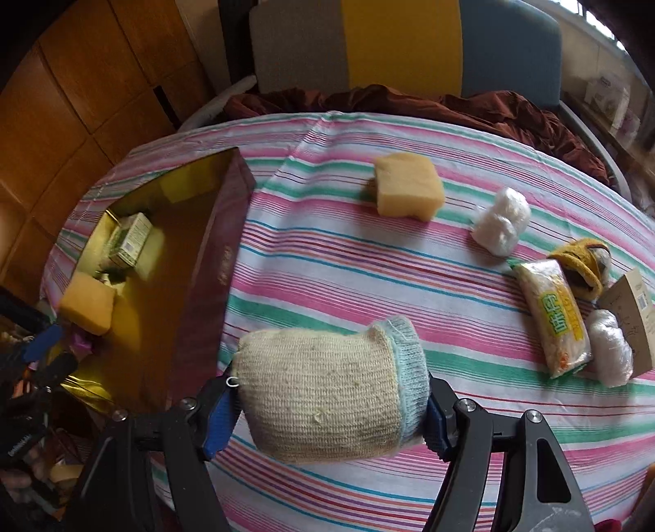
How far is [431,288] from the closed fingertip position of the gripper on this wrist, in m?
0.101

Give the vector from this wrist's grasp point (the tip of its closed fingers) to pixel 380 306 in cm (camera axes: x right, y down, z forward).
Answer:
(3.8, -2.2, 5.1)

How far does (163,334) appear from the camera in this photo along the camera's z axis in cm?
20.2

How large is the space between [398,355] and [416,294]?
0.342ft

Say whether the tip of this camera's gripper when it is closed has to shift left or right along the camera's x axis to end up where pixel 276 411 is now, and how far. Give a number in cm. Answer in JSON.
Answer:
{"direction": "left", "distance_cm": 1.8}

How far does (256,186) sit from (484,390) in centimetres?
29.8

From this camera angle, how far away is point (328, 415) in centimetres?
7.5

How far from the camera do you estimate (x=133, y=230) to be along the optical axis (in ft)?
0.843

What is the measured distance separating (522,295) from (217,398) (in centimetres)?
22.3

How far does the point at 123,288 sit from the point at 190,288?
0.200 metres

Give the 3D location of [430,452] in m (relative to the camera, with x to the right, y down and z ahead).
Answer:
(0.067, 0.107, 0.126)

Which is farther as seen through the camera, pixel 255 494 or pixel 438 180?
pixel 438 180

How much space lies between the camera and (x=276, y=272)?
0.209 meters

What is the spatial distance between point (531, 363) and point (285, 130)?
1.367ft

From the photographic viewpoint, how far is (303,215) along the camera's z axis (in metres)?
0.234

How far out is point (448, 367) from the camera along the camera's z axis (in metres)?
0.151

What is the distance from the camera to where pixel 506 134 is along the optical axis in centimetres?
27.5

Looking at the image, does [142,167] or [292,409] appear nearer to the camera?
[292,409]

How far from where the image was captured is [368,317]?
0.581 feet

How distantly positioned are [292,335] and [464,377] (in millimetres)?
126

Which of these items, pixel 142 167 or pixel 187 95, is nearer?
pixel 142 167

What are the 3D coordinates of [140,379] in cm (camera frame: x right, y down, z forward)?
(-18.2, 9.2, 18.4)

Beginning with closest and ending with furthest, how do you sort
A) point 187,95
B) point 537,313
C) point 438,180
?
point 537,313, point 438,180, point 187,95

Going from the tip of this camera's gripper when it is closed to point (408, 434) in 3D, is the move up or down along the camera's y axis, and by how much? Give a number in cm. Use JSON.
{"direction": "down", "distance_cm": 1.8}

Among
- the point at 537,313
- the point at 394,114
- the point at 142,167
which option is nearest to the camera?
the point at 537,313

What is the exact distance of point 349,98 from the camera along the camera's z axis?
1.116 feet

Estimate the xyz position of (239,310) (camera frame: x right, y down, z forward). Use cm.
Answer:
(-7.2, 2.0, 20.1)
